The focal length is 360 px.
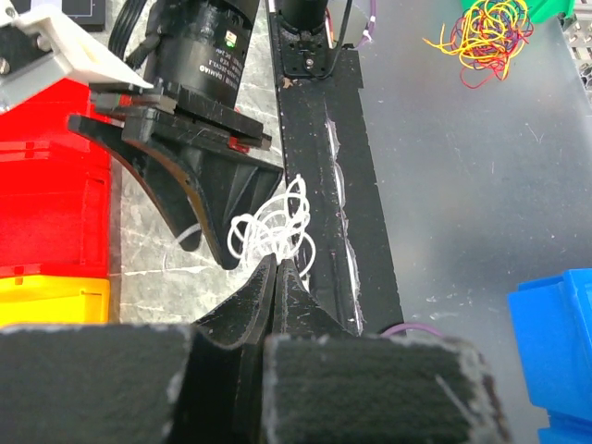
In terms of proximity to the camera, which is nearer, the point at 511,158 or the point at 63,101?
the point at 63,101

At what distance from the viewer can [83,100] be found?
44.8cm

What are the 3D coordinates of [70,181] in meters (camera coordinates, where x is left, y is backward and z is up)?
(0.245, -0.392, 0.046)

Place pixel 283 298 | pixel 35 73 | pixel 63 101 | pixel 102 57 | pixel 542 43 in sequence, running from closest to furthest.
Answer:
pixel 283 298 < pixel 35 73 < pixel 102 57 < pixel 63 101 < pixel 542 43

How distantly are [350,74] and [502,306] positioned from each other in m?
0.37

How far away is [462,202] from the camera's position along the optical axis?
483 millimetres

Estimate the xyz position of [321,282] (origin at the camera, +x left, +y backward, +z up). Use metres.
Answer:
(-0.031, -0.426, -0.068)

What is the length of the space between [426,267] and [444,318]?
0.208 ft

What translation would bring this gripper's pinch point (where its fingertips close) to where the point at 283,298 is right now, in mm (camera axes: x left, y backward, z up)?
(-3, 49, -3)

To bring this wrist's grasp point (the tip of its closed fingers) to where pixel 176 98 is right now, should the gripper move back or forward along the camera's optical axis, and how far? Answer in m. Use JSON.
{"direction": "forward", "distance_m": 0.027}

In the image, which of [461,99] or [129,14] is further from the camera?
[461,99]

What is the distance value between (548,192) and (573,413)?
0.949ft

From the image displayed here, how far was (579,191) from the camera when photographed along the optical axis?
0.52 meters

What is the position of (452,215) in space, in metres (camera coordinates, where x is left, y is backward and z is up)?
(-0.208, -0.476, 0.012)

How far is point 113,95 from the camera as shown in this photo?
0.608 feet

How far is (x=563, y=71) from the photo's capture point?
1.896 feet

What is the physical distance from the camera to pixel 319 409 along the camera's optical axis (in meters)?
0.03

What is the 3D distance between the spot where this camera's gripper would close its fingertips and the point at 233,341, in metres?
0.08

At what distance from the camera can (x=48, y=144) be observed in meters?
0.35

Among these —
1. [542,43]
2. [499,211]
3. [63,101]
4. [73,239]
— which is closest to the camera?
[73,239]

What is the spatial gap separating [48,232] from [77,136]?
12.2cm

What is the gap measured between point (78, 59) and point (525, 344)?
0.50 m

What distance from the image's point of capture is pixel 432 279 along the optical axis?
17.51 inches

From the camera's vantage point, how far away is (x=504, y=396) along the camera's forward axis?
41.5 cm

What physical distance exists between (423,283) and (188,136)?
0.35 metres

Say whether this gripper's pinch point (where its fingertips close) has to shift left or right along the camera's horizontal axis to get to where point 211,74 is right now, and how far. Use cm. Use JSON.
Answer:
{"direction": "left", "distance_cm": 4.1}

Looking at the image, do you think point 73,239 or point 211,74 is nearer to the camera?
point 211,74
